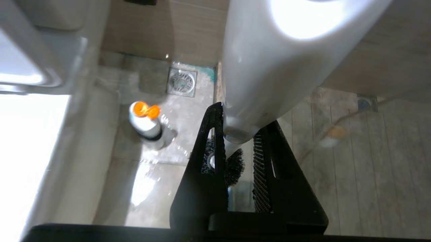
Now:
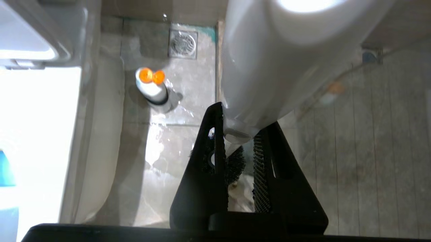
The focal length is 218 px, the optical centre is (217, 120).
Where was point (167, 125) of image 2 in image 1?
[158, 163]
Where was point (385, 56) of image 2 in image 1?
[379, 105]
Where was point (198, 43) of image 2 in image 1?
[197, 82]
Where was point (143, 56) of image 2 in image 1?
[141, 91]
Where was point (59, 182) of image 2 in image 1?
[17, 227]
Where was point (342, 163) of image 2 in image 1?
[345, 214]
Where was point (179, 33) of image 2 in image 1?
[179, 71]
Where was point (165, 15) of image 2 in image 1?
[167, 54]
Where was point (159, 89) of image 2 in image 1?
[153, 124]
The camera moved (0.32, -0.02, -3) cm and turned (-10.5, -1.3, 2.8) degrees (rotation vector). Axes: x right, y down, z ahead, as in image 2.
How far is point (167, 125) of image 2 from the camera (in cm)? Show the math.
Match in image 1: (158, 163)
Lens distortion: small
With the camera's turn undone = (158, 163) rotated by (10.5, 1.3, -2.8) degrees = (166, 125)
Parallax in x = 166 - 167 = -1 px, too small to triangulate
Estimated depth ~ 73.5 cm
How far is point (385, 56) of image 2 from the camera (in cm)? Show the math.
Match in image 1: (379, 105)
Lens distortion: small
With the camera's turn undone = (379, 105) rotated by (10.5, 1.3, -2.8) degrees = (391, 55)
Parallax in x = 391 - 385 = 6 px, too small to triangulate
Estimated depth ~ 89.3 cm
